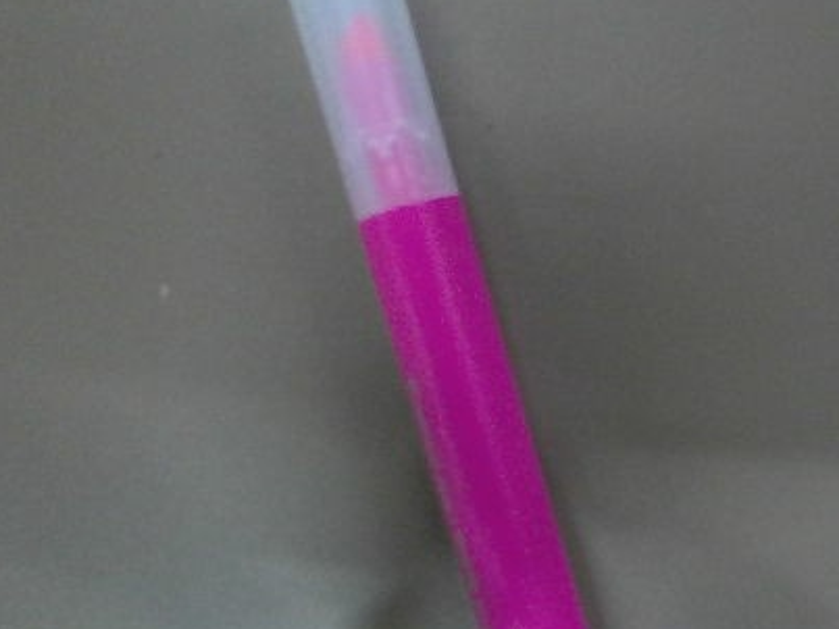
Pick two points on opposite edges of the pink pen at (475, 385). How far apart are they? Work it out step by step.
Physical span: about 1.5 cm
Endpoints: (413, 403), (511, 375)
Span in pixels = sqrt((511 - 413)^2 + (403 - 375)^2) = 102 px
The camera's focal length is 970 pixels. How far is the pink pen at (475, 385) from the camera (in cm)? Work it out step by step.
Distance = focal length * physical span / span in pixels = 970 * 1.5 / 102 = 14.3 cm
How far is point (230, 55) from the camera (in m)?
0.14
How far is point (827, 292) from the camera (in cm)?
14.5
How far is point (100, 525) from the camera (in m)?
0.15
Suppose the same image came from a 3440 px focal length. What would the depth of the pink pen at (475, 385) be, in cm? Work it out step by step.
Distance = focal length * physical span / span in pixels = 3440 * 1.5 / 102 = 50.6 cm
